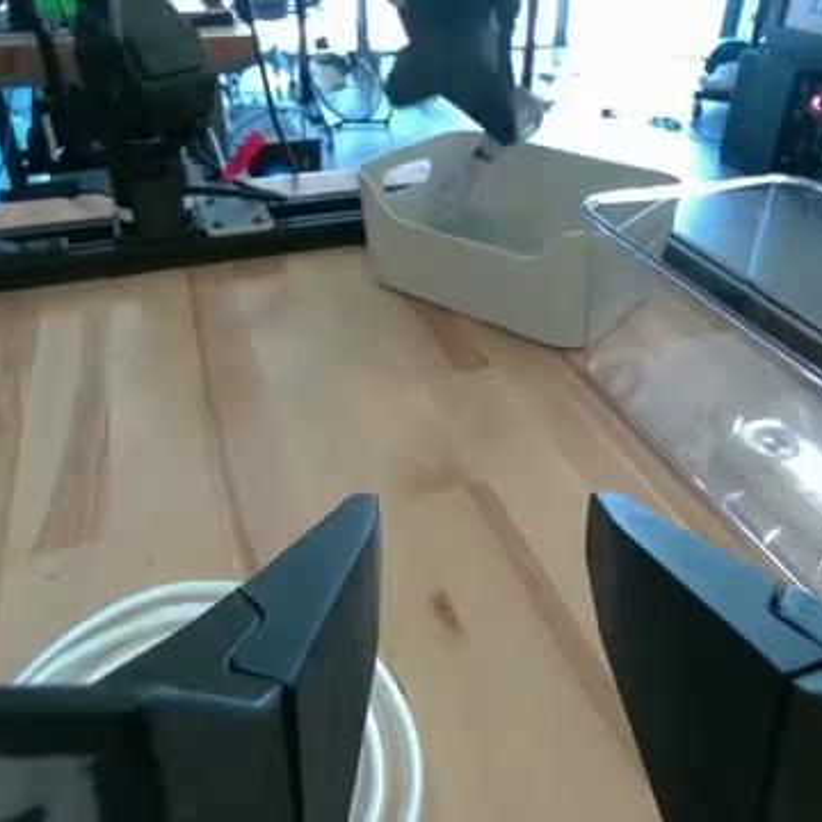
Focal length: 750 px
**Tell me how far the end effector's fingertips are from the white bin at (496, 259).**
36.5 centimetres

